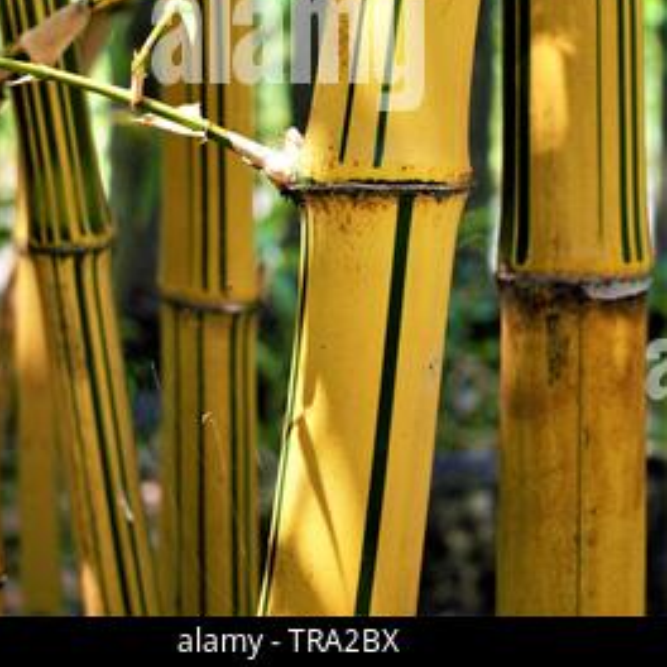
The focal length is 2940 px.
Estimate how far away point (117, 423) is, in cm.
147.5
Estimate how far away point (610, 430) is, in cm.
139.0
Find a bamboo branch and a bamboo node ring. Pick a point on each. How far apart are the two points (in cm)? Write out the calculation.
Bamboo branch: at (137, 107), depth: about 126.0 cm
Bamboo node ring: at (380, 188), depth: about 125.0 cm
Difference in the image plane: about 10.9 cm
Depth difference = 126.0 - 125.0 = 1.0 cm
Total distance = sqrt(difference in the image plane^2 + depth difference^2) = sqrt(10.9^2 + 1.0^2) = 10.9 cm
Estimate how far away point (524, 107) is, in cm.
139.6
